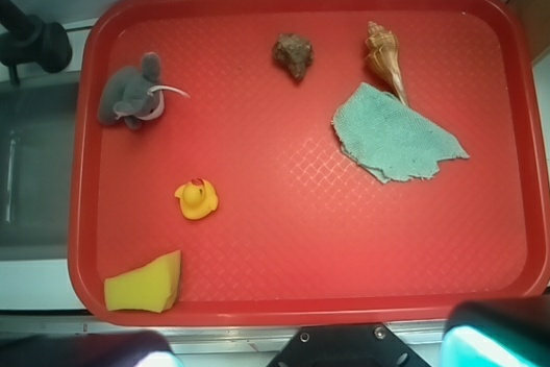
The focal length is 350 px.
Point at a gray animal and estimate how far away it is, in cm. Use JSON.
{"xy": [130, 93], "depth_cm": 26.8}
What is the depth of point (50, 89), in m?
0.315
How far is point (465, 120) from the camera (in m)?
0.300
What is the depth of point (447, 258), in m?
0.288
